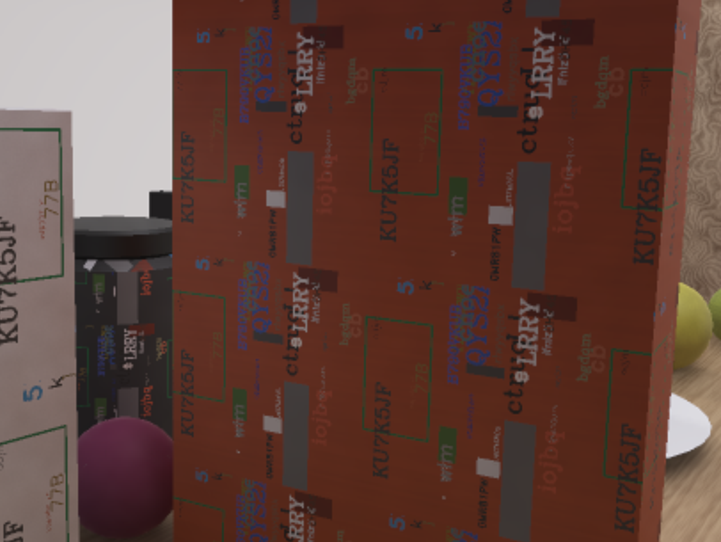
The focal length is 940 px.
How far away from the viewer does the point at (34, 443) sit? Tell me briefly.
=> It's roughly 35.9 centimetres from the lens.
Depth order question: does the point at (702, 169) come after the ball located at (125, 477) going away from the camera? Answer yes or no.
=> yes
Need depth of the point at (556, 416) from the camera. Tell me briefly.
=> Maybe 33.5 centimetres.
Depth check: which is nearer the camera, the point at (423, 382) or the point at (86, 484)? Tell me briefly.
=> The point at (423, 382) is the nearer one.
